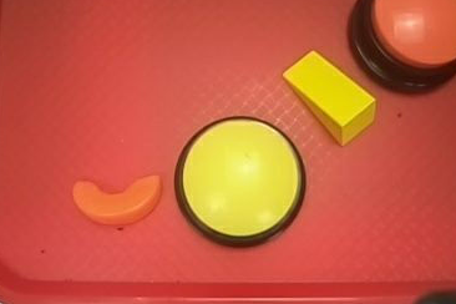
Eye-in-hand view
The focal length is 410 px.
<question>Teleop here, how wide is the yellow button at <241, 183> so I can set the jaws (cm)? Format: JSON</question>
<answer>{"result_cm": 7.9}</answer>
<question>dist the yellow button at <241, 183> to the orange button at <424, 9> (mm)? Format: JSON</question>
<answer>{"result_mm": 158}</answer>
